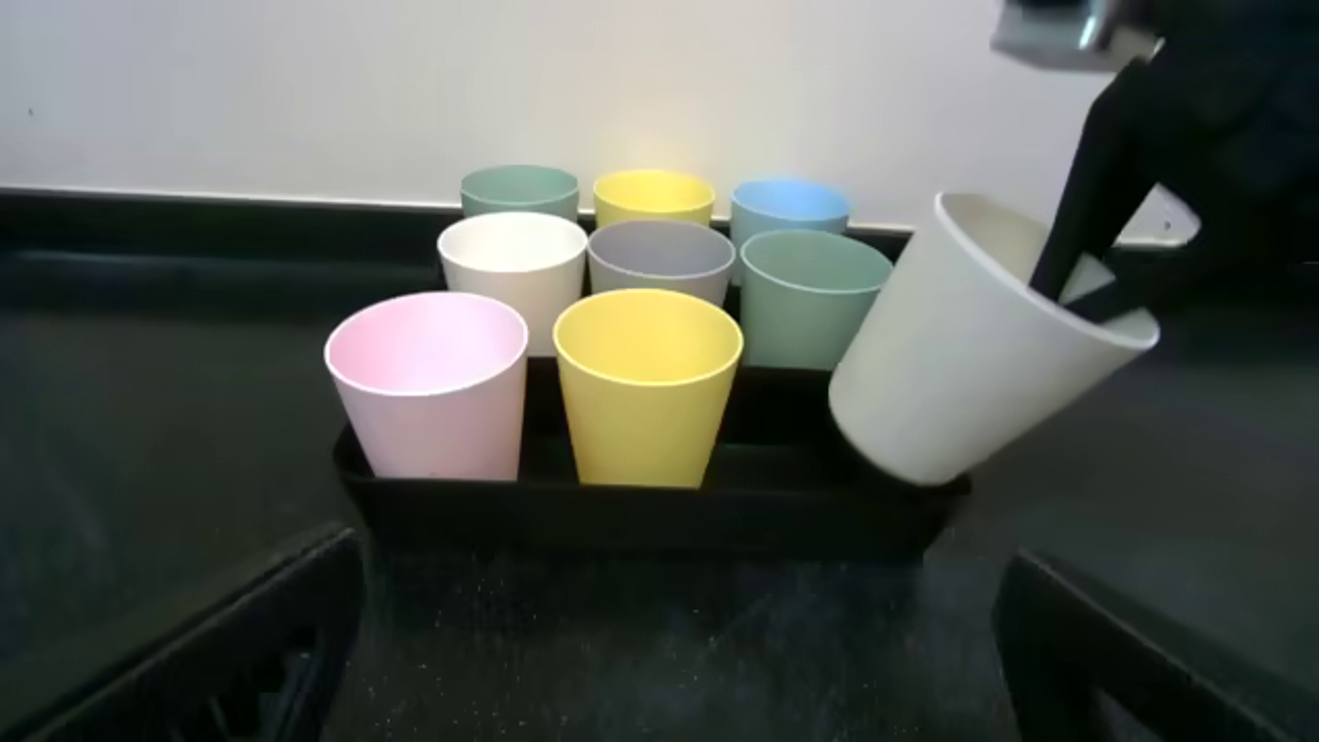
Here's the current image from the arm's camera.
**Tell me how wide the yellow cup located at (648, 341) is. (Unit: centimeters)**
About 6.5 centimeters

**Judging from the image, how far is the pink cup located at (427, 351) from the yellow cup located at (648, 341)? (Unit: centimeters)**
About 9.9 centimeters

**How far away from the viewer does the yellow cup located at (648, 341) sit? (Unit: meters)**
About 0.310 meters

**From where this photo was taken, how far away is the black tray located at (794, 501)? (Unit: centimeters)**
About 27.3 centimeters

